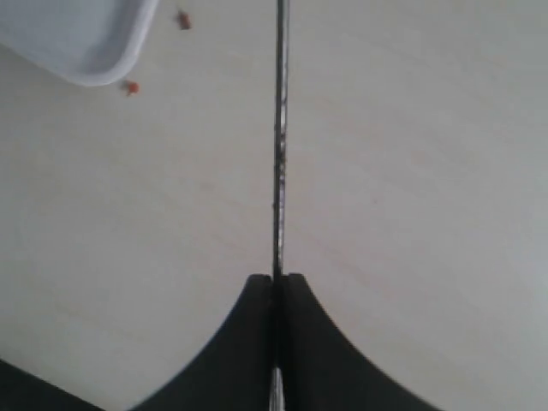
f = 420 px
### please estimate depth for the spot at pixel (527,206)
~22.4 centimetres

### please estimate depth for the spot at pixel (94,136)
~24.4 centimetres

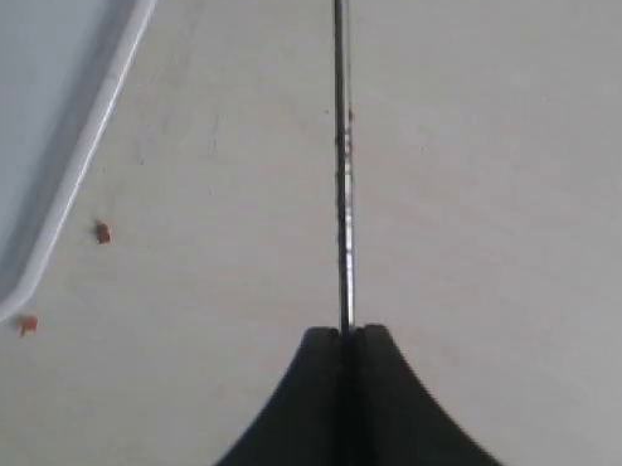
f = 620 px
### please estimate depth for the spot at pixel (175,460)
~26.2 centimetres

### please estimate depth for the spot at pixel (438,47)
~24.9 centimetres

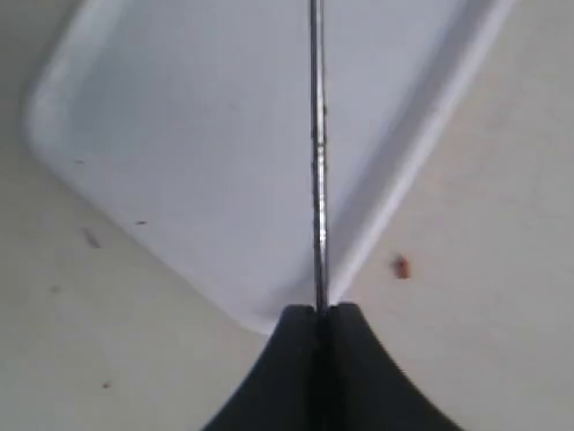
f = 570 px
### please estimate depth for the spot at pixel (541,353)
~19.8 centimetres

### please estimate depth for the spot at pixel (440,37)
~22.8 centimetres

